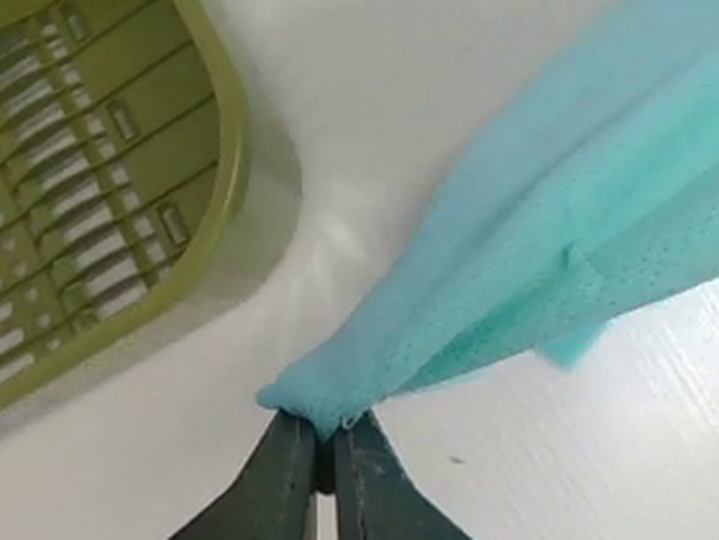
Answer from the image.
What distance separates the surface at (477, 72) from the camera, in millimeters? 518 mm
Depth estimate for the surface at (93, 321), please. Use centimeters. 52.9 cm
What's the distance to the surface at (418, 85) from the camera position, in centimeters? 52.4 cm
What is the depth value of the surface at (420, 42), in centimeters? 52.6 cm
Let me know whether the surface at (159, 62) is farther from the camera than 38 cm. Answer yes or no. yes
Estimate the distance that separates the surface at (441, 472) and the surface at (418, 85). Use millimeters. 198 mm
